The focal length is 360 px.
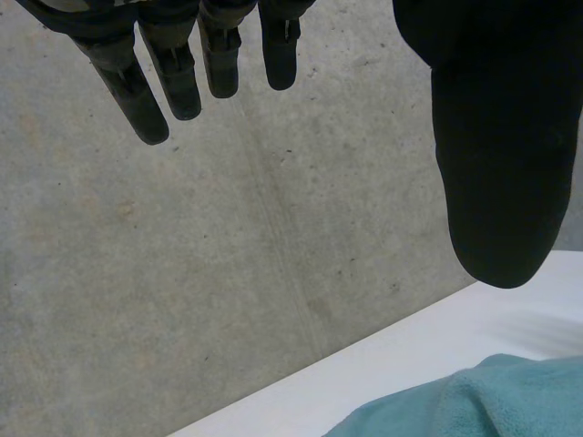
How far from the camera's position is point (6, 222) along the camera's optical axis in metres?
0.577

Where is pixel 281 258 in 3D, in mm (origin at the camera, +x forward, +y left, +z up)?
(718, 21, -73)

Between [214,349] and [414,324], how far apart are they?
1.372 feet

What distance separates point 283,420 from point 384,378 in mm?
188

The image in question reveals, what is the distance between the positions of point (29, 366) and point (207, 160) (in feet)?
1.496

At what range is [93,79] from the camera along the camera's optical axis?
2.001ft

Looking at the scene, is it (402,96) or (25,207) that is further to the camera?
(402,96)

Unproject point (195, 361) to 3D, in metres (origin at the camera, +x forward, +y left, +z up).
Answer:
(0.663, 0.180, -0.261)

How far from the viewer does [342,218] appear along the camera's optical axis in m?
0.759

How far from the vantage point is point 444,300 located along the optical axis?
2.697 ft

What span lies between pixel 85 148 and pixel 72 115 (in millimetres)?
59

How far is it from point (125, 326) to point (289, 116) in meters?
0.504

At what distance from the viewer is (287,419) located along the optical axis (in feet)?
1.916

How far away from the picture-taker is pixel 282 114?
723mm

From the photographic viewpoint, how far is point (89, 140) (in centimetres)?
61.0

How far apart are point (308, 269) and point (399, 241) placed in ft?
0.734

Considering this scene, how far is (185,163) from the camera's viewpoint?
2.174ft

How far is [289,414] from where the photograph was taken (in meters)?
0.596

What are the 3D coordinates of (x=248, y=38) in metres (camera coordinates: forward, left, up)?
(0.703, 0.087, 0.362)

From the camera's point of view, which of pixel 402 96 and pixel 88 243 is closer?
pixel 88 243

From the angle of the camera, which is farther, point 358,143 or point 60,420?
point 358,143
